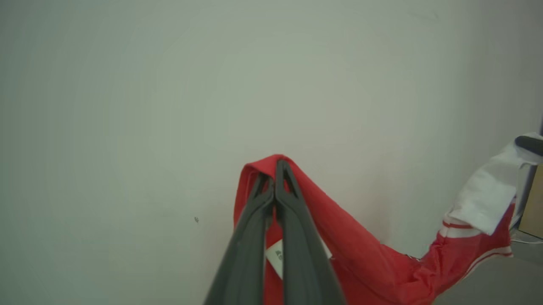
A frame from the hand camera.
(1) Give me the depth of point column 99, row 220. Measure in centimetres. Round it. Spell it out.
Solution: eighteen centimetres
(2) Depth check: is point column 202, row 234 in front of point column 204, row 65 from the camera's point of view? (Y/N)
Solution: Y
(3) Verify: point column 212, row 94 has smaller depth from the camera than point column 136, row 253. (Y/N)
Solution: N
(4) Is the gap between the camera and point column 62, row 41 smaller than 20 centimetres? (Y/N)
Solution: N
